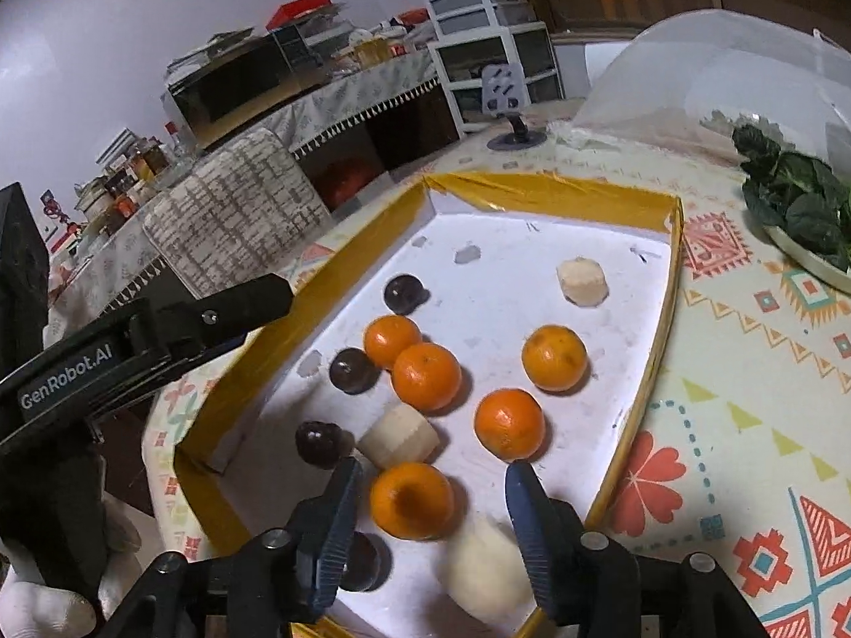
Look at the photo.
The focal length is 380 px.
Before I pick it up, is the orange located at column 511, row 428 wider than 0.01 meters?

Yes.

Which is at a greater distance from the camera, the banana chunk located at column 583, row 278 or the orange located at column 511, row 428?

The banana chunk.

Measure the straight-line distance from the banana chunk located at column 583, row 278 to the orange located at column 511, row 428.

Roughly 11.0 centimeters.

